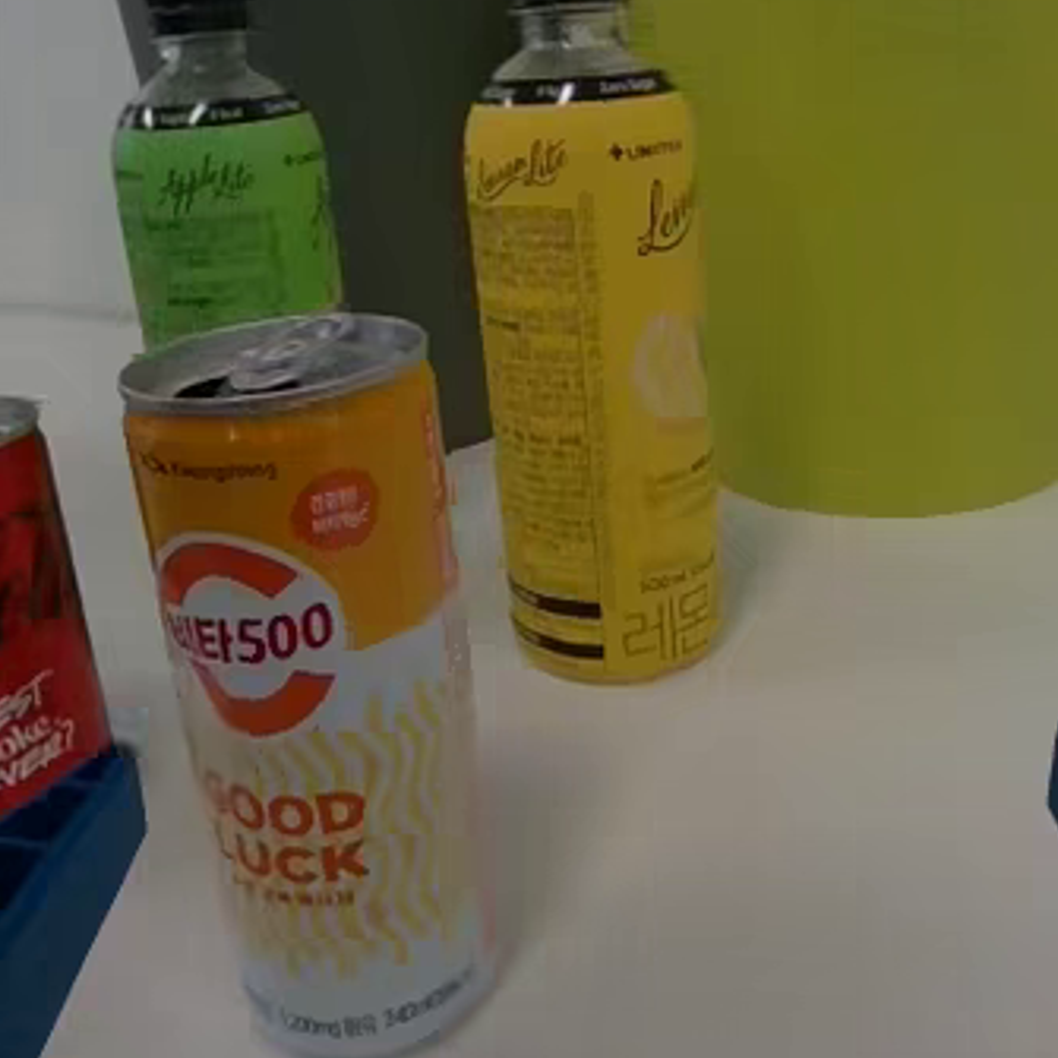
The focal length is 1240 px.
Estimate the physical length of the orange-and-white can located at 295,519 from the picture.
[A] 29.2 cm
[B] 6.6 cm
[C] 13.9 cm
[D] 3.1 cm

C

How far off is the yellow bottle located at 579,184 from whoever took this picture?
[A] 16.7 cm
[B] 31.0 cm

B

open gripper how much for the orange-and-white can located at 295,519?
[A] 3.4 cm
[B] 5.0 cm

B

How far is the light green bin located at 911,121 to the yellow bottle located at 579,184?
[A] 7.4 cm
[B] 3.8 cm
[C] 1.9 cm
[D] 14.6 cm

D

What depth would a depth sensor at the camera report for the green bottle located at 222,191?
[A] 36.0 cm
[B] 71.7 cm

A

